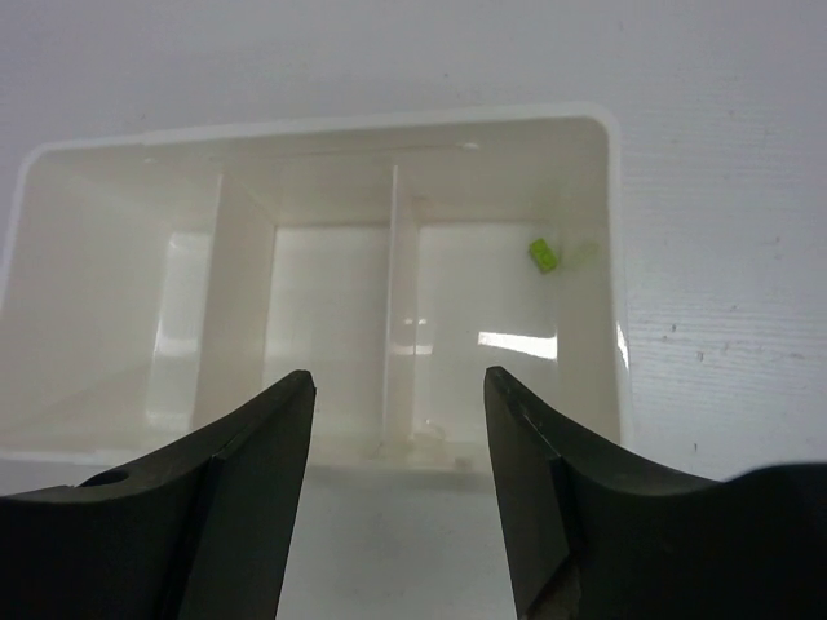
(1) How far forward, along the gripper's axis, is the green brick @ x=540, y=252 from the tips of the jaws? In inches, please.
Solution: 4.5 inches
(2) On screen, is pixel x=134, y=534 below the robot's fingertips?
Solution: yes
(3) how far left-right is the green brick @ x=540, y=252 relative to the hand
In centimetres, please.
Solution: 7.1 centimetres to the right
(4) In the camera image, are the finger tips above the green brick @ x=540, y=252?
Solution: no
